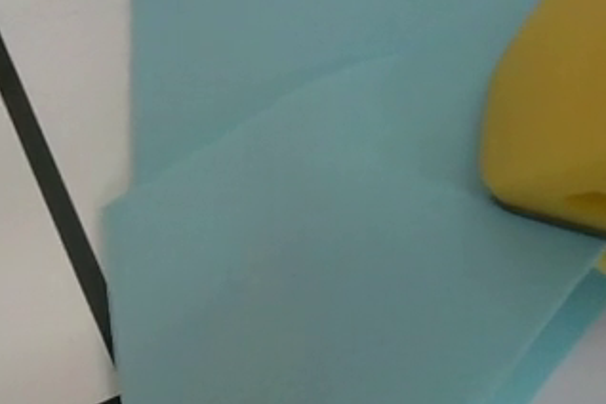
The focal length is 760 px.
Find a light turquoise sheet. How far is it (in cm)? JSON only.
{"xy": [340, 324], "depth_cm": 10.5}
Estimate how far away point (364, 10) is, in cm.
12.8
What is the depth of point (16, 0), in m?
0.13
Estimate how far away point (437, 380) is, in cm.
10.0
